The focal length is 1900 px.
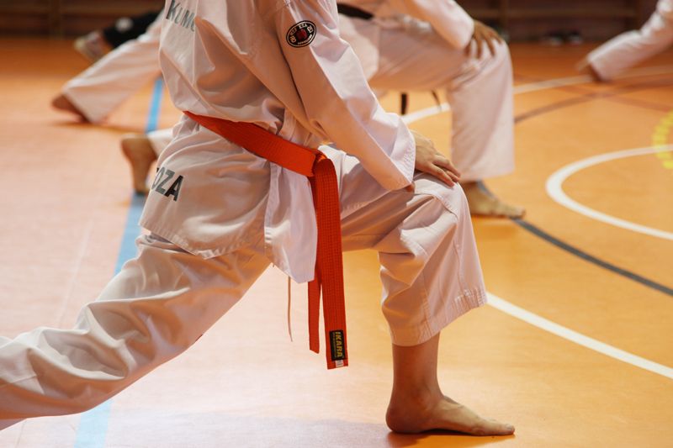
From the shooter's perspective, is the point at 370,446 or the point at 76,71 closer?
the point at 370,446

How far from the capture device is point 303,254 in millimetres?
3264

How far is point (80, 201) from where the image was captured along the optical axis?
7.39m

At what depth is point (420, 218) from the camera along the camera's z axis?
342 centimetres

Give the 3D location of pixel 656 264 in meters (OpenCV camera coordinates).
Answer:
(1.01, 0.13, 6.01)

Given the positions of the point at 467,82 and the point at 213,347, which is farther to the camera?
the point at 467,82

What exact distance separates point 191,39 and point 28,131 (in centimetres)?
694

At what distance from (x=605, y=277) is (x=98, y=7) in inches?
515

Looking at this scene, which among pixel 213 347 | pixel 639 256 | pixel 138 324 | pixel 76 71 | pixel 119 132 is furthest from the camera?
pixel 76 71

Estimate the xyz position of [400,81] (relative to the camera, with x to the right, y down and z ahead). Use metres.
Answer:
(0.23, -0.52, 6.99)

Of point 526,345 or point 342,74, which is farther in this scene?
point 526,345

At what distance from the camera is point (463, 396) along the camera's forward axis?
13.6 feet

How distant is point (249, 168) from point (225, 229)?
0.12 m

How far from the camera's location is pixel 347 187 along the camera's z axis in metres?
3.50

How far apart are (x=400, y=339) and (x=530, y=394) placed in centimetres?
70

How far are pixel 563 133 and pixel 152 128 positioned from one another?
2.20 m

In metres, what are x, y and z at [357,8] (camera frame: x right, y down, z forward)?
(0.07, -0.75, 6.62)

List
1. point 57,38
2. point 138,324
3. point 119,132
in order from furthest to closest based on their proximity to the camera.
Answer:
point 57,38 → point 119,132 → point 138,324

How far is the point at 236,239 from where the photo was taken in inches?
125

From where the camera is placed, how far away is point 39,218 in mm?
6918

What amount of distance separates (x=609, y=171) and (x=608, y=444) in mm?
4731

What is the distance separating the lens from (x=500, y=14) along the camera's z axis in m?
18.6

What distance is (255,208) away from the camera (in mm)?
3205
